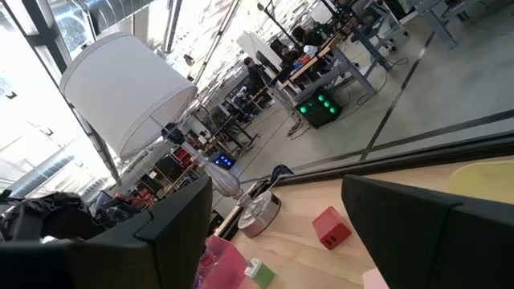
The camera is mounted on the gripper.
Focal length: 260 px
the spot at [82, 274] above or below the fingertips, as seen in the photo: below
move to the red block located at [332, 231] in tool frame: right by 104 mm; down by 207 mm; forward by 226 mm
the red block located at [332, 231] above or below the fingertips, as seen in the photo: below
